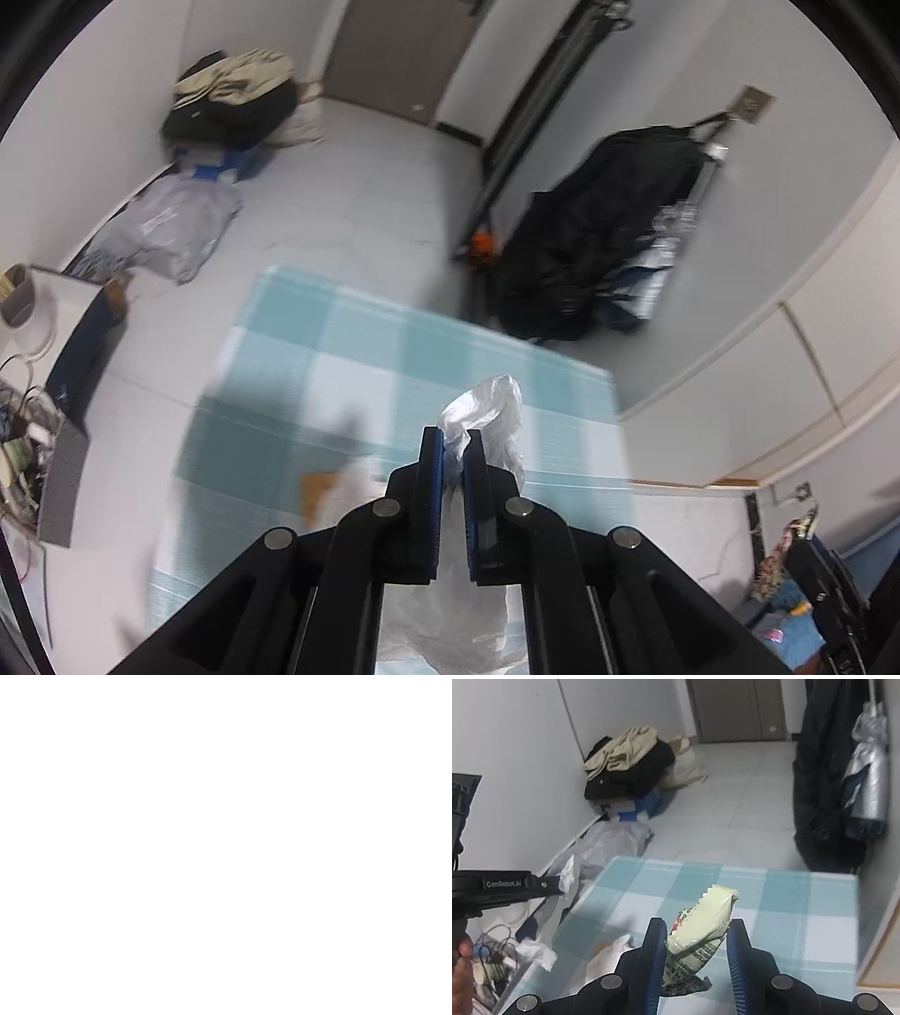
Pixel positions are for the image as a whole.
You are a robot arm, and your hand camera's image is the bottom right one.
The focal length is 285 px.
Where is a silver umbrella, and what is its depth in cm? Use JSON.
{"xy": [867, 781], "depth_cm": 37.4}
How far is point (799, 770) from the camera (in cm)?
49.0
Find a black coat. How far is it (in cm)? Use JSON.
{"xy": [822, 772], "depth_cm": 46.3}
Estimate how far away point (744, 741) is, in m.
2.454
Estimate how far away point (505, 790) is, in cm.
98.8
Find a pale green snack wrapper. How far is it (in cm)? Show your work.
Location: (705, 917)
Opposite edges: (669, 932), (718, 949)
Span in pixels = √((718 - 669)² + (949 - 932)²) = 52 px
Actual span ≈ 2.2 cm
Depth = focal length × actual span / span in pixels = 285 × 2.2 / 52 = 12.1 cm
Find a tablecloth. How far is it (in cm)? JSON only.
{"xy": [788, 902], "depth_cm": 38.5}
